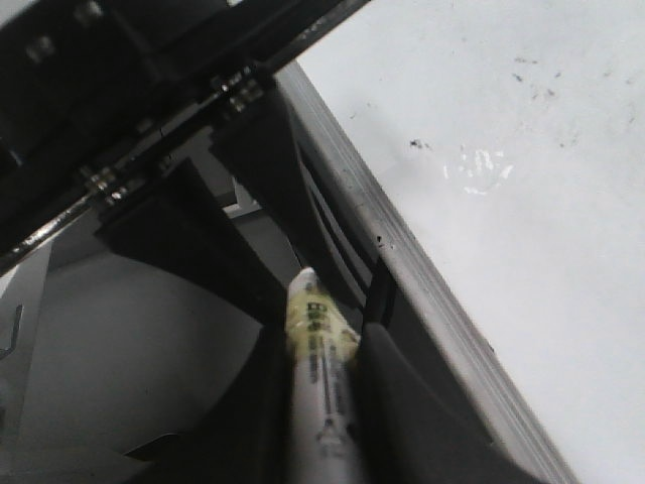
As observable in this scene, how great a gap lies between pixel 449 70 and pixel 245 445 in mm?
227

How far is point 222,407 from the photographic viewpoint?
79mm

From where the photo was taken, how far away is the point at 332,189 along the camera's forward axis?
28.5cm

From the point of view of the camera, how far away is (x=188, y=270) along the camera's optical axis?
6.04 inches

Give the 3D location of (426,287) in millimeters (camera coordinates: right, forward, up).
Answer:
(47, 231, -27)

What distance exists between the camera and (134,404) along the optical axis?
1.056 metres

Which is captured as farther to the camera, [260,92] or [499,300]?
[499,300]

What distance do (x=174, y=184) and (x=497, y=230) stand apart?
0.146m

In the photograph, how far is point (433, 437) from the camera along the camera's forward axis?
7.1cm

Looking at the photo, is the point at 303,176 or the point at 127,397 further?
the point at 127,397

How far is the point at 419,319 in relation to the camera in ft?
0.754

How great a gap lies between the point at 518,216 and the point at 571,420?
85 mm

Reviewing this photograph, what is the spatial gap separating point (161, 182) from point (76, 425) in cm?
111.5

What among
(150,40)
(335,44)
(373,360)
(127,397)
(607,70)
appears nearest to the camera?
(373,360)

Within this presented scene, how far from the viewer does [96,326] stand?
1.169 m

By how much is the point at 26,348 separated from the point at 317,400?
1.353ft

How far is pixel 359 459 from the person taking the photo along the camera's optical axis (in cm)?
7.7

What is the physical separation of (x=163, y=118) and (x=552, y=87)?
0.168 m

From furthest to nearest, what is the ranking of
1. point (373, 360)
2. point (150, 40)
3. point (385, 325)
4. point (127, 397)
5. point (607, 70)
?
point (127, 397) → point (385, 325) → point (607, 70) → point (150, 40) → point (373, 360)

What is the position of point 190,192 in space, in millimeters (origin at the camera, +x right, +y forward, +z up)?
(-42, 153, 12)

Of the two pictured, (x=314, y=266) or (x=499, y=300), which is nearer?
(x=314, y=266)

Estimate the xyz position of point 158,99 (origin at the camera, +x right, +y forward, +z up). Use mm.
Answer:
(-44, 129, 34)

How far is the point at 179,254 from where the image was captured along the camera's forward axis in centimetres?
15.1
